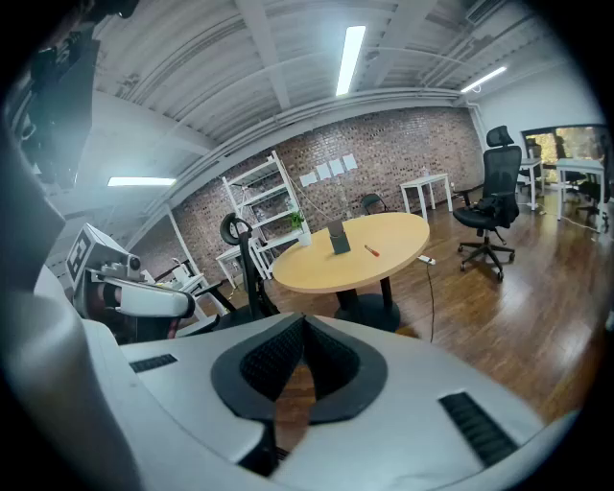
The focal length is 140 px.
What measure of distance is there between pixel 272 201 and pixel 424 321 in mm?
2876

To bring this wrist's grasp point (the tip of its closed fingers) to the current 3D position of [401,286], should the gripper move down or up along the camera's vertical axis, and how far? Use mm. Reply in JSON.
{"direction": "down", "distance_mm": 352}

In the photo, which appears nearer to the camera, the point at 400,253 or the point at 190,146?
the point at 400,253

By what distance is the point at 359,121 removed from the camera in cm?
225.6

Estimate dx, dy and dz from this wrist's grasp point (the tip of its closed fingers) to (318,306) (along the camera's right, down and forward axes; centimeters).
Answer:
(17.3, 61.3, 136.0)

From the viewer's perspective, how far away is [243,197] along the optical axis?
2.67 metres

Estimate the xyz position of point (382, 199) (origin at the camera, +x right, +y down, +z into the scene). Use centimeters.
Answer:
(160.2, -89.9, 265.7)

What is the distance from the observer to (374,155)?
243.1 centimetres

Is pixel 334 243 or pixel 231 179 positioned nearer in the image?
pixel 334 243

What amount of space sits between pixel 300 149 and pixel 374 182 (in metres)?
1.59

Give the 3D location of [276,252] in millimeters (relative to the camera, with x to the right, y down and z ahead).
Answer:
(-572, 185, 3062)

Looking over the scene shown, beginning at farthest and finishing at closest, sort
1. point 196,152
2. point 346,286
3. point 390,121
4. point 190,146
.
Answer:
point 390,121, point 196,152, point 190,146, point 346,286

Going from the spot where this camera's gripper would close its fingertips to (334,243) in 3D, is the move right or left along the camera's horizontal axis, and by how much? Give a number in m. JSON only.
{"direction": "right", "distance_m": 0.161}

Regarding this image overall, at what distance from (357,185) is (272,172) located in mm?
1652

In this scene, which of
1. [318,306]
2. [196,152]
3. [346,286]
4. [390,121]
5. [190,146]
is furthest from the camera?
[390,121]

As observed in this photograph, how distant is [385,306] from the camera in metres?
1.08

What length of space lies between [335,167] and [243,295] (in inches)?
115.20

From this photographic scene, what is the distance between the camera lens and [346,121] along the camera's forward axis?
2.27 m

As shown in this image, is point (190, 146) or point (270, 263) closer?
point (190, 146)

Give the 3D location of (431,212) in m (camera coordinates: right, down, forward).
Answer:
(2.669, -0.663, 2.404)

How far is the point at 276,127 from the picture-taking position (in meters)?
2.15

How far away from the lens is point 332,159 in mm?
2508

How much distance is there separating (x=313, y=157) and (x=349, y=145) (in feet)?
2.51

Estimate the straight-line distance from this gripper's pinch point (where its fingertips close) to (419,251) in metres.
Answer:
0.56

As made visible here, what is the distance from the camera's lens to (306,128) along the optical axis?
2330 millimetres

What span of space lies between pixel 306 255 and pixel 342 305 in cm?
69.0

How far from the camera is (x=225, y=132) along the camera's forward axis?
2.19 metres
